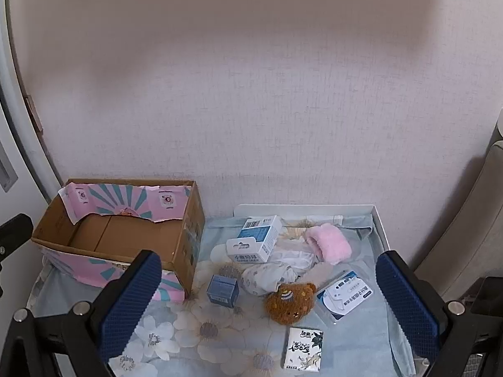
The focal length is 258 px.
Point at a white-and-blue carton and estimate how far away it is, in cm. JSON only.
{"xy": [257, 238], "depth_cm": 40.3}
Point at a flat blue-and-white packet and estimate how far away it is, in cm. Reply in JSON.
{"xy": [344, 293], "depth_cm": 33.9}
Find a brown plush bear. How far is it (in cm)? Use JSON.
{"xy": [290, 302], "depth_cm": 32.4}
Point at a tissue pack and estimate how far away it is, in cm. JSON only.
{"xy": [304, 349], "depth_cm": 29.0}
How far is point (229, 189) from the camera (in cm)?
44.1
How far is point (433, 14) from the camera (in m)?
0.237
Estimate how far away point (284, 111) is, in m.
0.348
